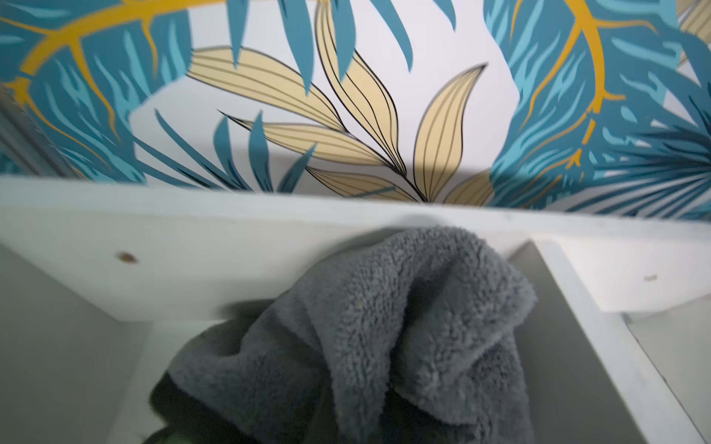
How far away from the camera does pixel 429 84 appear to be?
316 mm

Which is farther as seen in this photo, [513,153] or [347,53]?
[513,153]

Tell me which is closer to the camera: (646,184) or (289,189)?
(289,189)

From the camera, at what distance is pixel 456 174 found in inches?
16.69

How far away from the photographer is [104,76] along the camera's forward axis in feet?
0.953

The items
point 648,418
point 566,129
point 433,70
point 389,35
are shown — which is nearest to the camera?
point 648,418

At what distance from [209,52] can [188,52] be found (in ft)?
0.074

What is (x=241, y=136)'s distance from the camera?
0.354 metres

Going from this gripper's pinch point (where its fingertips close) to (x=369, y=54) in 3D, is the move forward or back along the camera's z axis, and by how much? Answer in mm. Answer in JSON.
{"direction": "forward", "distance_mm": 193}

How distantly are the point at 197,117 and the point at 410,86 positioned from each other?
0.282 m

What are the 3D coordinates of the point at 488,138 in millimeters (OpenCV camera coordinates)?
(202, -117, 375)

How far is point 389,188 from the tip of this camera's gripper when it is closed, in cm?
36.2

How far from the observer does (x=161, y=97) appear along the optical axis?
1.019 ft

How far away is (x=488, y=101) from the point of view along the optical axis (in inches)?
13.20

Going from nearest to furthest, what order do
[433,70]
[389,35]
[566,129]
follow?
[389,35] < [433,70] < [566,129]

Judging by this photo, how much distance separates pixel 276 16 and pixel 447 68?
7.90 inches

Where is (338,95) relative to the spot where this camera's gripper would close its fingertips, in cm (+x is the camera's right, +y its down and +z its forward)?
(-2.1, -20.2, 22.5)

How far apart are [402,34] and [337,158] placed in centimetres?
17.2

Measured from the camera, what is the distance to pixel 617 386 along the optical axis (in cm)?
6.8

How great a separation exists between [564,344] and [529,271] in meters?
0.025

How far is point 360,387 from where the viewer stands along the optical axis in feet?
0.205

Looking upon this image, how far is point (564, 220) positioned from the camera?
0.104 metres

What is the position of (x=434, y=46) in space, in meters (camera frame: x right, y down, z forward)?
(0.092, -0.188, 0.285)

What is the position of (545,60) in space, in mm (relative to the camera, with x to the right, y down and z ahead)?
(232, -183, 301)

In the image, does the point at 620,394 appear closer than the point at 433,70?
Yes

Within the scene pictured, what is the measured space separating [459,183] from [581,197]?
0.255m

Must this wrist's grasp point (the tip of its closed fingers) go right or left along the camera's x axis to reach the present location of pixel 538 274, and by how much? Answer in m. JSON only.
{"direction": "right", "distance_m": 0.070}
